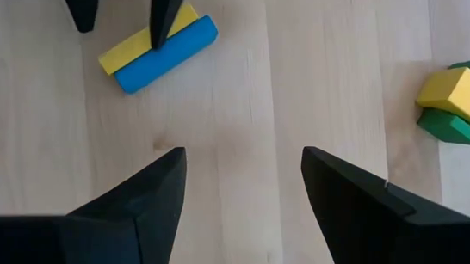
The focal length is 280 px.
**Question:** If the camera were pointing due south, would the blue bar be west or east of the green block seen at (445, 125)?
**Answer:** East.

**Question:** If the photo were cut vertically halfway between the blue bar and the green block seen at (445, 125), would the blue bar be on the left or right piece?
**Answer:** Left.

**Question:** If y coordinates were measured upward from the bottom edge of the photo, which of the green block seen at (445, 125) or the blue bar would have the larger y?
**Answer:** The blue bar.

